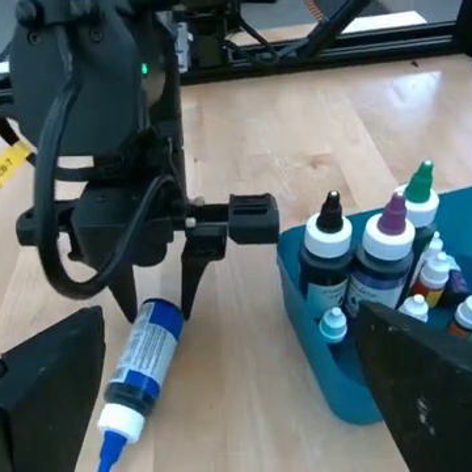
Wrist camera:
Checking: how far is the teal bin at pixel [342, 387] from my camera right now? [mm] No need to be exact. ~233 millimeters.
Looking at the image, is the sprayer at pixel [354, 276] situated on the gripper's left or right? Not found.
